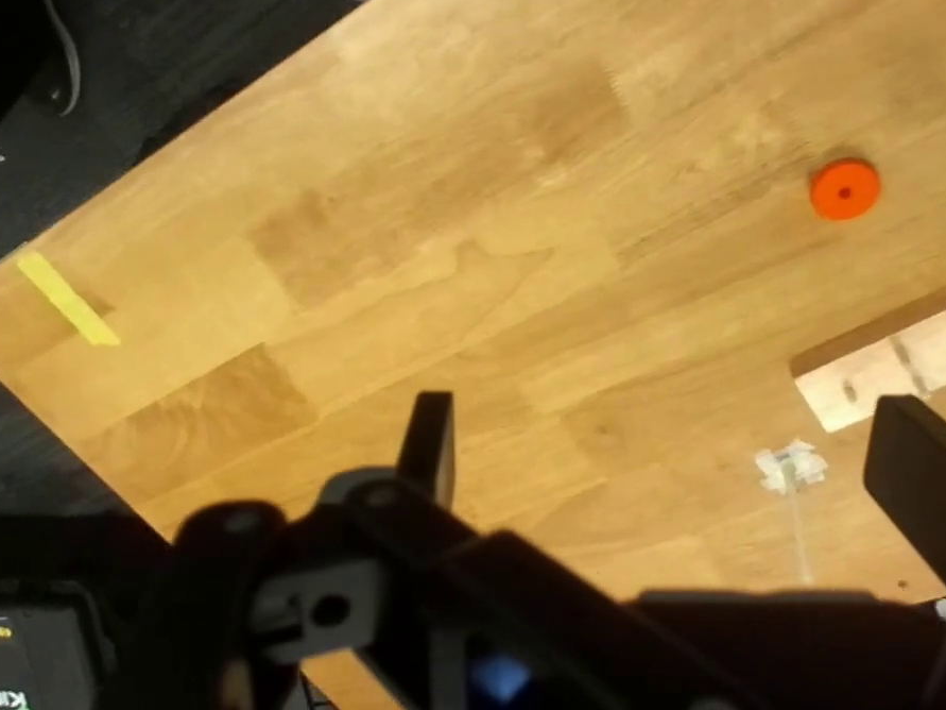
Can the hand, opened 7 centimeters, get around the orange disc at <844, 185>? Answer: Yes
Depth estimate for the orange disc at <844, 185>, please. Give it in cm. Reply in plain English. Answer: Roughly 46.2 centimeters.
